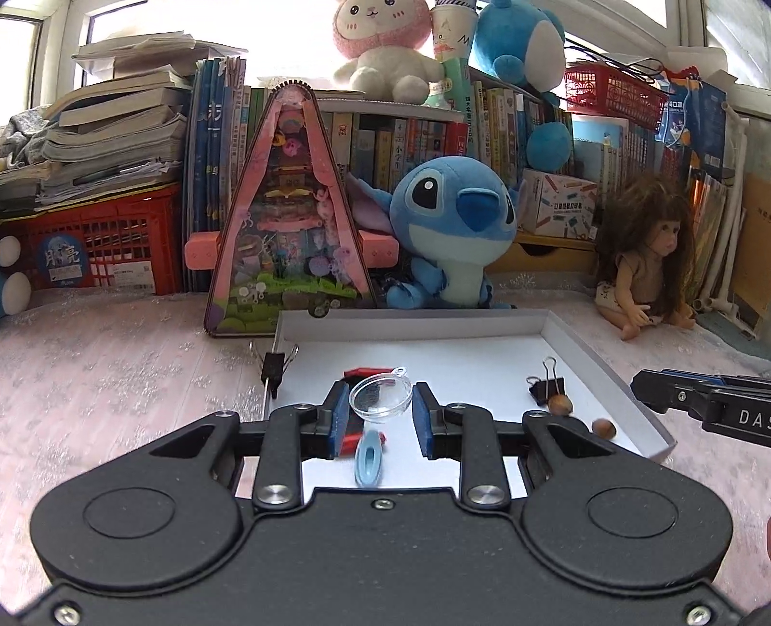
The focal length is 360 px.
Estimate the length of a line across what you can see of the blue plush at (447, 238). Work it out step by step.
Real span ≈ 16.0 cm
Endpoints: (431, 160), (461, 307)
Apparent span = √((461 - 431)² + (307 - 160)²) = 150 px
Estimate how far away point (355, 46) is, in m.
0.444
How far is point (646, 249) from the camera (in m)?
0.431
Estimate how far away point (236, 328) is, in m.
0.345
